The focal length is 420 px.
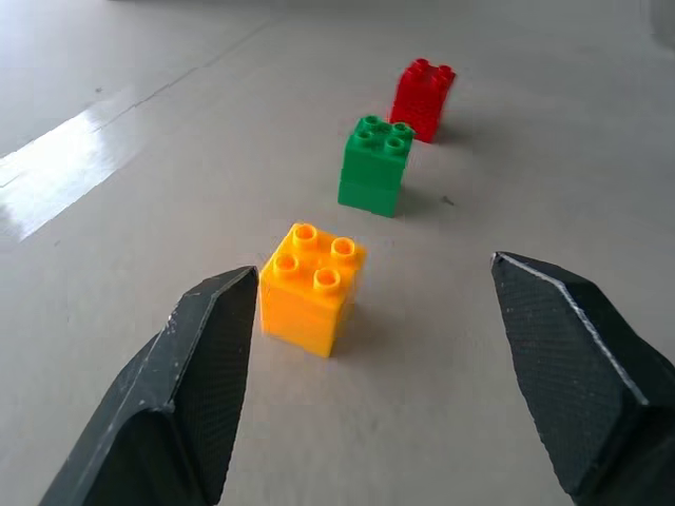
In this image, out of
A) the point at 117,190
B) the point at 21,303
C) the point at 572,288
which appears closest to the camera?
the point at 572,288

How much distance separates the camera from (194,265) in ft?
0.639

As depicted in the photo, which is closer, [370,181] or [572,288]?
[572,288]

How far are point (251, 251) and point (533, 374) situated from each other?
14.7 centimetres

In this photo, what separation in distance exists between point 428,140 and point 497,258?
7.32 inches

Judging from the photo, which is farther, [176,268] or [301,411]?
[176,268]

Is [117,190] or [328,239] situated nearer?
[328,239]

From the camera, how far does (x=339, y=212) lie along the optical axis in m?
0.225

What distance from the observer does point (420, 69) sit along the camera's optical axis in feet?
0.845

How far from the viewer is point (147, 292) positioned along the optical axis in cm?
18.3

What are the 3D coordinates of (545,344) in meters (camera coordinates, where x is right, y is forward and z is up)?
(0.039, 0.078, -0.017)

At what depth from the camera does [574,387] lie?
69 mm

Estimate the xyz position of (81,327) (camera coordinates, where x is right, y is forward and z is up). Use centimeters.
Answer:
(-10.5, 16.9, -3.0)

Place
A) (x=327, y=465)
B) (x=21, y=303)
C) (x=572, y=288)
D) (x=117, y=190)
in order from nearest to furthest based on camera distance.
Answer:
(x=572, y=288), (x=327, y=465), (x=21, y=303), (x=117, y=190)

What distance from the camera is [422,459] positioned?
0.145 metres

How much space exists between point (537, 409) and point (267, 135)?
0.752 feet

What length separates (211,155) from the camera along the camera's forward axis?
24.9 cm

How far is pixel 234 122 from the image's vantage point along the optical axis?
273 mm

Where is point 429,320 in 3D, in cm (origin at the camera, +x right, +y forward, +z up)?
(4.0, 18.2, -2.9)

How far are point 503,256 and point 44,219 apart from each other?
21.6cm

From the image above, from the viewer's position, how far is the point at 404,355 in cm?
17.1
